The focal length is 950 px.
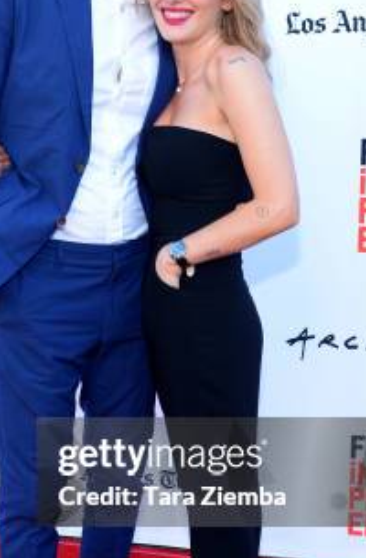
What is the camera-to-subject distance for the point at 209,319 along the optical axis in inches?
77.3

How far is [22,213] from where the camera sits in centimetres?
201

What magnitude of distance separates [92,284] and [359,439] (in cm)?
127

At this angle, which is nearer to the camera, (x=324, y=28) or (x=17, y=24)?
(x=17, y=24)

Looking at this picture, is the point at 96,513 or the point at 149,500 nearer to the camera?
the point at 96,513

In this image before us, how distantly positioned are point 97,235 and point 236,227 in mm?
343

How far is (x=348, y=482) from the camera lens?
3.02 meters

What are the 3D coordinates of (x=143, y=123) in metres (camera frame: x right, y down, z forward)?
(-0.09, -0.34, 2.08)

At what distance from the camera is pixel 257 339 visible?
79.7 inches

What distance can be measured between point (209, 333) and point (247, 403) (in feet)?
0.61

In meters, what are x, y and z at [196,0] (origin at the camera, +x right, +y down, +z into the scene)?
(0.03, -0.56, 1.92)

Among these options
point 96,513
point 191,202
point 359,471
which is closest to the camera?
point 191,202

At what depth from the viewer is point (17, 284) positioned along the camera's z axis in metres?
2.06

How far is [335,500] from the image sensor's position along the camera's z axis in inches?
119

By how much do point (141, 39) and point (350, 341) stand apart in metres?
1.24

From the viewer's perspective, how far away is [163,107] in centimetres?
208

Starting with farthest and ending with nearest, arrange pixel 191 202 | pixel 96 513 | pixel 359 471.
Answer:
pixel 359 471, pixel 96 513, pixel 191 202

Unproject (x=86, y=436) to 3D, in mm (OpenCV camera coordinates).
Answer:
(-232, 380, 2287)

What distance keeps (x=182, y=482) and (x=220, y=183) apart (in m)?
0.67

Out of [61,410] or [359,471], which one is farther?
[359,471]

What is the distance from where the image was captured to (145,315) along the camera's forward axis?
205 cm

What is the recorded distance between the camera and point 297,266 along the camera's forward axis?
9.43 feet

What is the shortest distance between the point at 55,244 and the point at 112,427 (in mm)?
496
